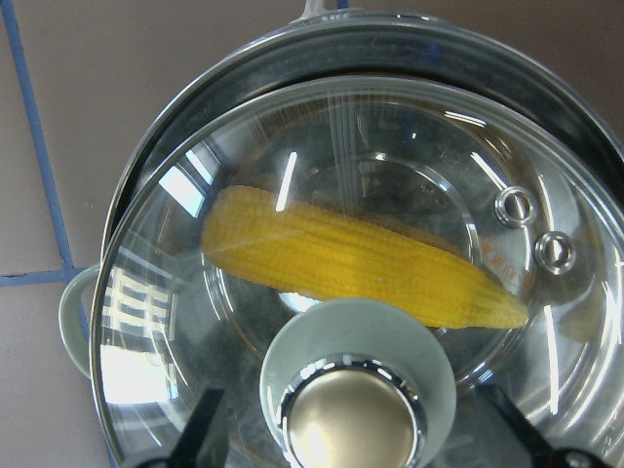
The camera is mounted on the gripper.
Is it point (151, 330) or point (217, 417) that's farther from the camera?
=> point (151, 330)
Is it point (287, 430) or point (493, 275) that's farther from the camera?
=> point (493, 275)
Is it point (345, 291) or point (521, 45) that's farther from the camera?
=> point (521, 45)
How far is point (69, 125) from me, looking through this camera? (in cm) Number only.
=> 33.7
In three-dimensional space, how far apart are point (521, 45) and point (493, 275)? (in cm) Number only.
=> 16.4
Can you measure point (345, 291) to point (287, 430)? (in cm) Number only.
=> 8.6
